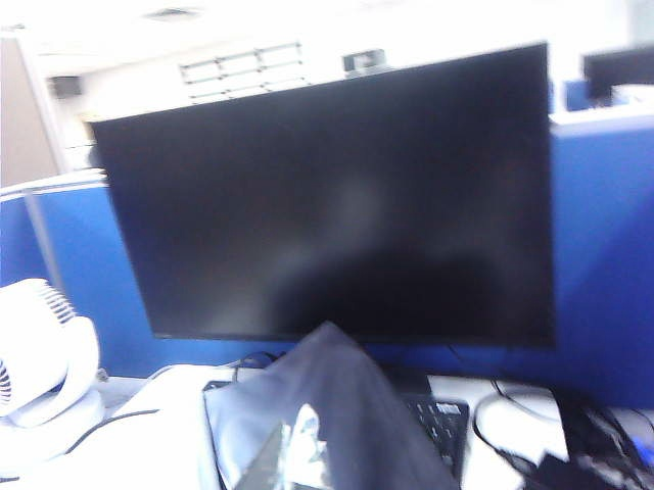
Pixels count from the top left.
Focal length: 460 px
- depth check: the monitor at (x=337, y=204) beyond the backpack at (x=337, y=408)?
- Yep
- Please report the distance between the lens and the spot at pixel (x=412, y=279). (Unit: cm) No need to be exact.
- 61 cm
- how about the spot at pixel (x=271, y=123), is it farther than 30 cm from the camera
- Yep
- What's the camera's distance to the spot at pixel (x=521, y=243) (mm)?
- 552 mm
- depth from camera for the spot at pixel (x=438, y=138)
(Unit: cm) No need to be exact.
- 54 cm
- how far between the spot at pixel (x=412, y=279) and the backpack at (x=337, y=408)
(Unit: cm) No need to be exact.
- 21 cm
